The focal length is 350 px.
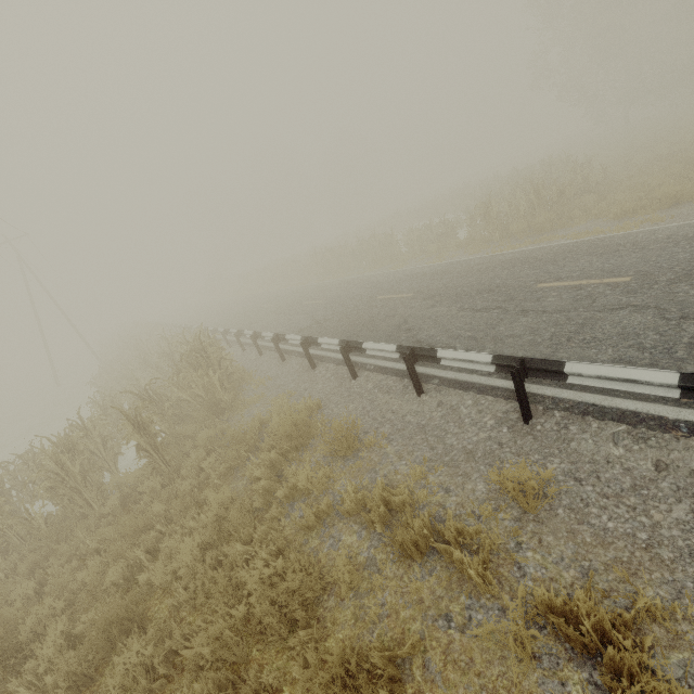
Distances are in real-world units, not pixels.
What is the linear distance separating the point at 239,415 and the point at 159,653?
5389 millimetres

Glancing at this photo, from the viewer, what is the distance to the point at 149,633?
3891 millimetres

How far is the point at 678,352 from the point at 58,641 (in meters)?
8.63

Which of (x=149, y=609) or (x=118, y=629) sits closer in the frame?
(x=118, y=629)

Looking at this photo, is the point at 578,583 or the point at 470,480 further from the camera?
the point at 470,480

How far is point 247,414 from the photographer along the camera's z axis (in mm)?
8773

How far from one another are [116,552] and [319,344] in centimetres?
584

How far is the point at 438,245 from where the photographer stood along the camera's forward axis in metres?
17.2

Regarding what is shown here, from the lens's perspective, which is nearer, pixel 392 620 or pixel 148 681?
pixel 392 620

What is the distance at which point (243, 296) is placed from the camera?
1329 inches

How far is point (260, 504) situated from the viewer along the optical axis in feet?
17.7

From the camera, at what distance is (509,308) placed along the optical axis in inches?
301

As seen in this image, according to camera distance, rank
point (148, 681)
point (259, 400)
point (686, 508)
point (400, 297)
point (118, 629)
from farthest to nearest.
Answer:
point (400, 297)
point (259, 400)
point (118, 629)
point (148, 681)
point (686, 508)

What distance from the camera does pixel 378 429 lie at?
237 inches

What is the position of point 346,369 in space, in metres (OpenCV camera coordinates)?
(-0.01, 0.56, 8.76)

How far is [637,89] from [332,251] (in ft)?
95.6

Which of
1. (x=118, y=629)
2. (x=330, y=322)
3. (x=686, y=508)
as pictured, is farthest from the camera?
(x=330, y=322)

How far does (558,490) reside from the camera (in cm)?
375

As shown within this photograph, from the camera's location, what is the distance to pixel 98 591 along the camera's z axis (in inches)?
195

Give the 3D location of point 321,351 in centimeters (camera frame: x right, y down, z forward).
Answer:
(-76, 15, 1033)

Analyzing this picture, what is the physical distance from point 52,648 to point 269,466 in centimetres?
326
